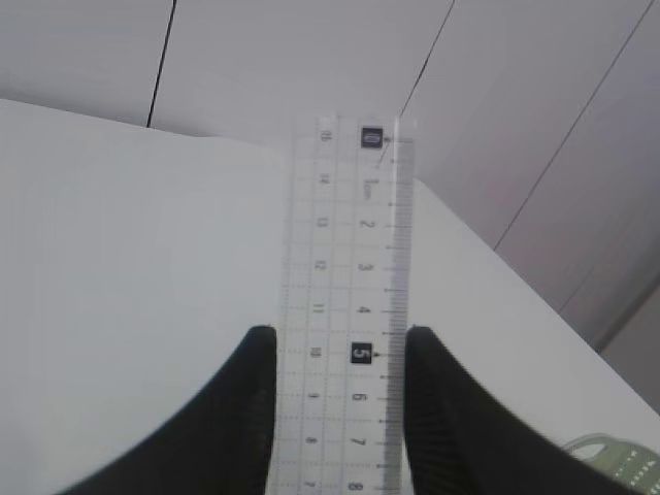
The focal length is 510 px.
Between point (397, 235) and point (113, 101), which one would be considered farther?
point (113, 101)

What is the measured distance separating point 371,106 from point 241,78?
0.225 meters

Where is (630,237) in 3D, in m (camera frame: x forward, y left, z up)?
(1.346, -0.788, -0.020)

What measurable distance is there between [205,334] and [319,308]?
1.049 feet

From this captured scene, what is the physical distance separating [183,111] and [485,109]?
534mm

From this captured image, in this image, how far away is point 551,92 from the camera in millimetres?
956

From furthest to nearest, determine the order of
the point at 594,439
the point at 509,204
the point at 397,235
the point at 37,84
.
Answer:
the point at 509,204, the point at 37,84, the point at 594,439, the point at 397,235

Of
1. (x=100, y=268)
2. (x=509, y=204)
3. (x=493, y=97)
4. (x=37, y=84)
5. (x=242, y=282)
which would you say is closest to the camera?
(x=100, y=268)

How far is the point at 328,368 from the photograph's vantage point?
0.120 metres

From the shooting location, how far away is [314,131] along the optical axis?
116 millimetres

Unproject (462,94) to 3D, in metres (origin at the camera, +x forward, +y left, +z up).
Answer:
(0.893, -0.231, 0.238)

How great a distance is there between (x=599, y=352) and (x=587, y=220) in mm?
638

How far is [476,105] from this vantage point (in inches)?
36.13

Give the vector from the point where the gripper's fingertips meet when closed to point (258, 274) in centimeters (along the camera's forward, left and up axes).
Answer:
(39.1, 7.6, -1.4)

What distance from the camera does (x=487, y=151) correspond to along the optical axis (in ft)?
3.261

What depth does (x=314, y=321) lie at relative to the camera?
4.68 inches

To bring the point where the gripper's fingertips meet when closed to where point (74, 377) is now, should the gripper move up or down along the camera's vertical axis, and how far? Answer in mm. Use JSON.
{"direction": "down", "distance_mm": 66}

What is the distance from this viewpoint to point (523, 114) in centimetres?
96.8

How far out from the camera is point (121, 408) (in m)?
0.332

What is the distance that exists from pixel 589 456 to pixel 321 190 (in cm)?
33.2

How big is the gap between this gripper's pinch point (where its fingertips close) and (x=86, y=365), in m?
0.292

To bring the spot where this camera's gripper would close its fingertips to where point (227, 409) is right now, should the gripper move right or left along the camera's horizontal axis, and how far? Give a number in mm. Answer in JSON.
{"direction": "left", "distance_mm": 19}

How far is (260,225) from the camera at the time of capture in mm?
598

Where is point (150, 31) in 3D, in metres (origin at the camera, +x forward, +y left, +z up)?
(0.666, 0.235, 0.259)

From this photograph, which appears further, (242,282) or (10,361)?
(242,282)

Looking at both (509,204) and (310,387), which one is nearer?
(310,387)

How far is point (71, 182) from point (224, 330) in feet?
0.802
